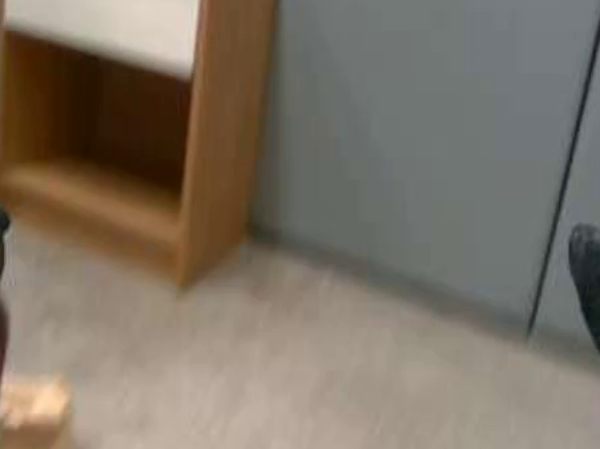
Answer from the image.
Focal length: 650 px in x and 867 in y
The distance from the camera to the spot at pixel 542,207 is 1172 millimeters.
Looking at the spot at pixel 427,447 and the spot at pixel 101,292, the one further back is the spot at pixel 101,292.
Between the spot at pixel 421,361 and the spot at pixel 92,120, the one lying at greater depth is the spot at pixel 92,120.
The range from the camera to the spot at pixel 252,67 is 1188 millimeters.
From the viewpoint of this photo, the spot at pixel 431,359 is 1053 millimeters away.
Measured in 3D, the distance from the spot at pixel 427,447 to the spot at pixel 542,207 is 474 millimeters.
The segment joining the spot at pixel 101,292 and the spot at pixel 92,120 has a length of 461 millimeters.
